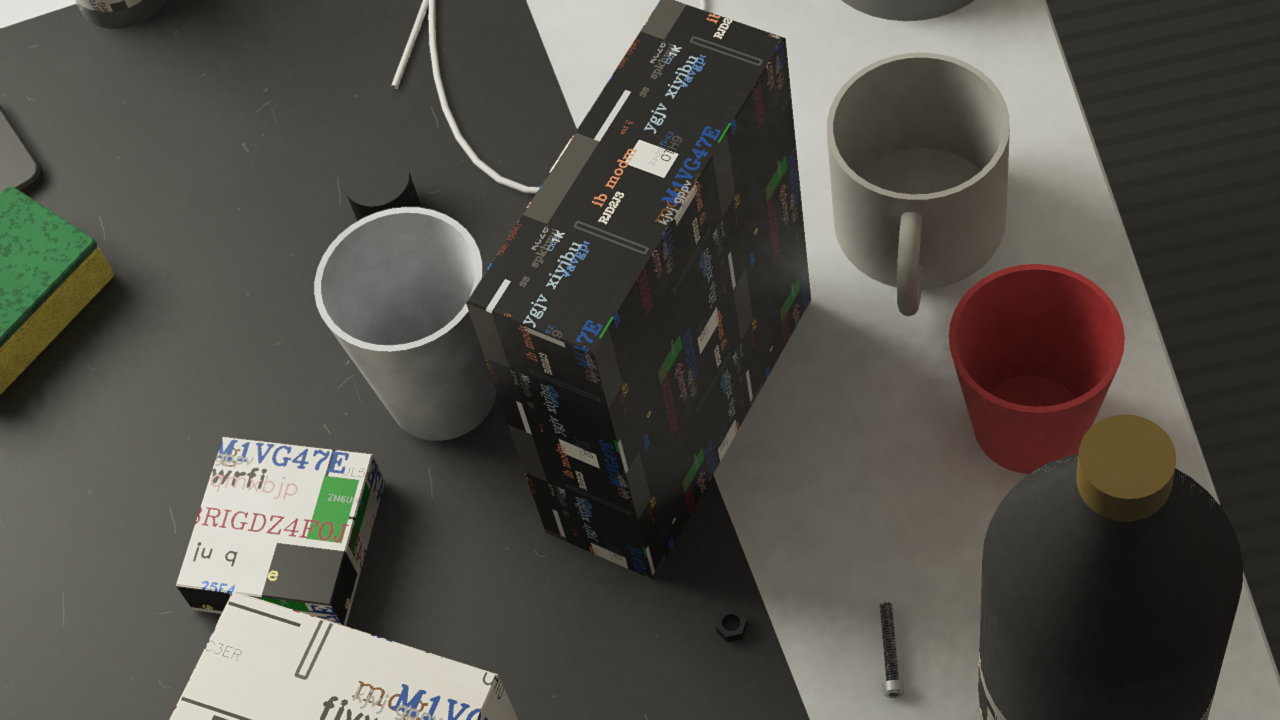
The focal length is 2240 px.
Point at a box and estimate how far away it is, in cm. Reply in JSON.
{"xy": [650, 285], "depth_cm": 89.6}
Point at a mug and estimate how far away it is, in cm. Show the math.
Pixel: (918, 150)
Edges: (918, 53), (918, 309)
Size in the image = 309 - 53 = 256 px
True size ≈ 12.5 cm
Distance = focal length · true size / size in the image = 2240 · 12.5 / 256 = 109.4 cm
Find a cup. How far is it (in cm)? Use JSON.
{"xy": [408, 301], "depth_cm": 108.8}
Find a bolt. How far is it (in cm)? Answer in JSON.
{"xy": [890, 653], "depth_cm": 100.5}
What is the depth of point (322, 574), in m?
1.03
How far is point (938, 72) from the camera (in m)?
1.09
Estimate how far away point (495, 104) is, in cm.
119.8
